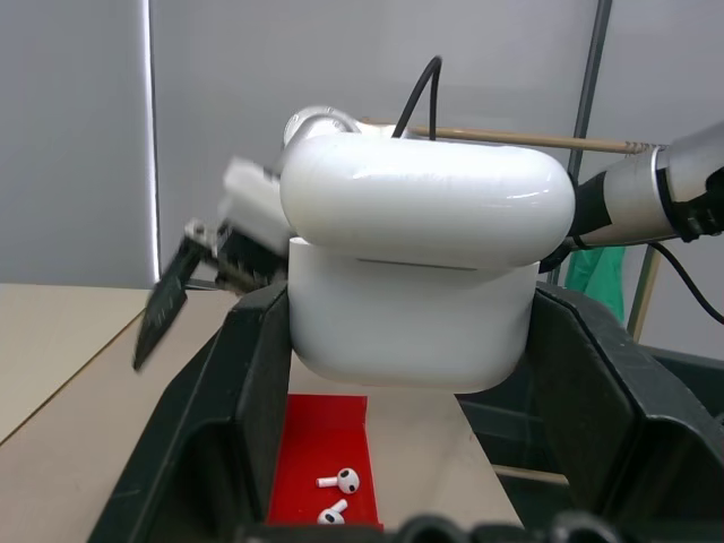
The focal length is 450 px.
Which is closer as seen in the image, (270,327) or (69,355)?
(270,327)

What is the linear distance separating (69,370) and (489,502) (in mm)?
431

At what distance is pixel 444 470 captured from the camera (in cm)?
33.5

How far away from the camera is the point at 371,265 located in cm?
8.6

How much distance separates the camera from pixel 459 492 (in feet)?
1.023

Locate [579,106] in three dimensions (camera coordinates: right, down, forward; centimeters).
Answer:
(57.4, -44.6, 117.7)

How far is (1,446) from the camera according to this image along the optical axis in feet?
1.142

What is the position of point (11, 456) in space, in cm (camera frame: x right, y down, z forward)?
(-26.9, 13.9, 33.7)

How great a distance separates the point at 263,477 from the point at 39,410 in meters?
0.444

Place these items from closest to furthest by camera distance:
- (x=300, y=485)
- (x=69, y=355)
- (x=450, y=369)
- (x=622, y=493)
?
(x=622, y=493) < (x=450, y=369) < (x=300, y=485) < (x=69, y=355)

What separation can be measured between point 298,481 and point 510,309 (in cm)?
28.1

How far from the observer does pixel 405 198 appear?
0.235ft

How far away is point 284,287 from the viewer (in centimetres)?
9.6

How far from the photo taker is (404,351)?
89mm

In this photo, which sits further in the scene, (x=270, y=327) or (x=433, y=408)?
(x=433, y=408)

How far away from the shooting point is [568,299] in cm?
8.2

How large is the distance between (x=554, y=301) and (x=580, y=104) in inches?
51.16

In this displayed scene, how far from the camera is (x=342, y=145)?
75mm

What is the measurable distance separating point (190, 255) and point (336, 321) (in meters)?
0.170

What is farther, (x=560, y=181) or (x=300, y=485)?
(x=300, y=485)

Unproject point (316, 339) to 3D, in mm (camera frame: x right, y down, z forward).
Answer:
(-10, 13, 91)

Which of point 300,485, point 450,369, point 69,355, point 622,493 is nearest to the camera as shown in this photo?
point 622,493

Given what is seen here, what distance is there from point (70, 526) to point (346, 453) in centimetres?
18.6
